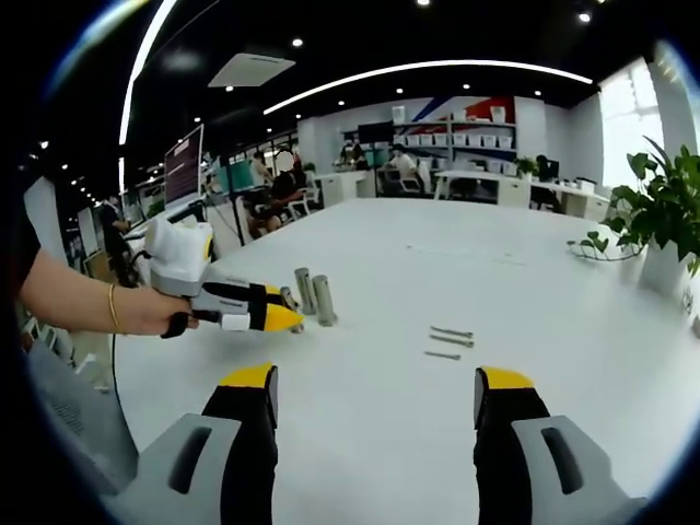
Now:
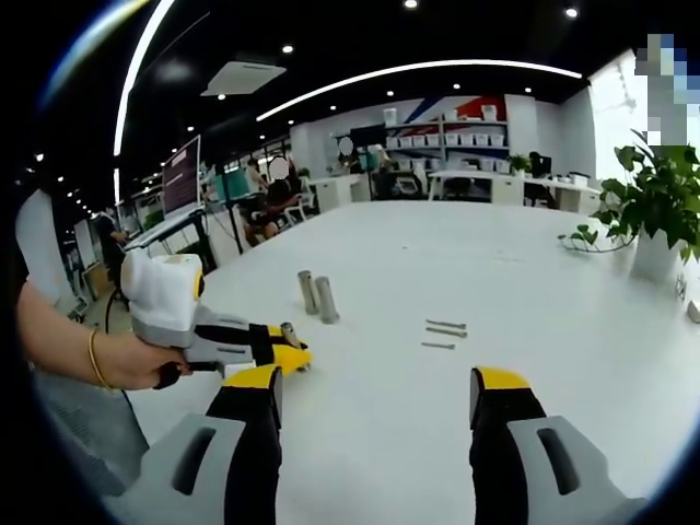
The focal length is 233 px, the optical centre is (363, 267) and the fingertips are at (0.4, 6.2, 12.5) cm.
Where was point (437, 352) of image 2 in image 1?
[442, 361]
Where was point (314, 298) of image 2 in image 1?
[311, 297]
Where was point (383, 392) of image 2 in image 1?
[381, 402]
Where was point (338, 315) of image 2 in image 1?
[336, 317]
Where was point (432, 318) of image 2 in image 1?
[437, 326]
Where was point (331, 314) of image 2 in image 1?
[329, 315]
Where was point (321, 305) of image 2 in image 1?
[318, 306]
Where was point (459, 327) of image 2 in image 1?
[466, 336]
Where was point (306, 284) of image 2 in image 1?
[303, 283]
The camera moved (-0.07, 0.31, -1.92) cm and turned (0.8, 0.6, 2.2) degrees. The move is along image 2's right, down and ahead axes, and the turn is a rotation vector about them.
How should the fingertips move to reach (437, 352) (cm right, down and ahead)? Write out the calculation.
In image 1: (442, 361)
Lens distortion: small
Corrected for the turn = (442, 361) rotated by (-0.8, -0.6, -2.2) degrees = (443, 361)
Disparity in y = 361 - 352 = 9 px, too small to triangulate
Depth ≈ 24.2 cm
Right of the camera ≈ 8.3 cm
Down from the camera ≈ 9.6 cm
From the fingertips = (right, down, depth) - fingertips = (8.3, 9.6, 24.2) - (0.4, 6.2, 12.5) = (7.9, 3.4, 11.7) cm
Between the fingers? no
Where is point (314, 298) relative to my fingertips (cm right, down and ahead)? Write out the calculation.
In image 1: (311, 297)
Lens distortion: small
Corrected for the turn = (311, 297) rotated by (-0.8, -0.6, -2.2) degrees = (310, 302)
Disparity in x = 310 - 314 = -4 px, too small to triangulate
Depth ≈ 33.3 cm
Right of the camera ≈ -7.2 cm
Down from the camera ≈ 4.4 cm
From the fingertips = (right, down, depth) - fingertips = (-7.2, 4.4, 33.3) - (0.4, 6.2, 12.5) = (-7.6, -1.8, 20.8) cm
Between the fingers? no
